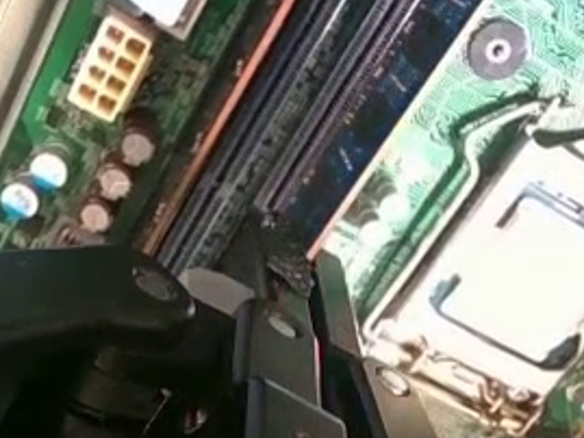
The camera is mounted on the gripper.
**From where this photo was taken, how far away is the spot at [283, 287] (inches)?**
Roughly 5.3 in.

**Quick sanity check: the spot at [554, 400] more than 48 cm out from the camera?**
Nope.

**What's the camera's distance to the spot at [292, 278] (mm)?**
Roughly 139 mm.

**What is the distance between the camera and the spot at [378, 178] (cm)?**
Roughly 19.2 cm.

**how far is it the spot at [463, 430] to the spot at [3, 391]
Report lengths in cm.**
Roughly 15.6 cm.

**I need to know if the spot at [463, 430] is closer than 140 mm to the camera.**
Nope.

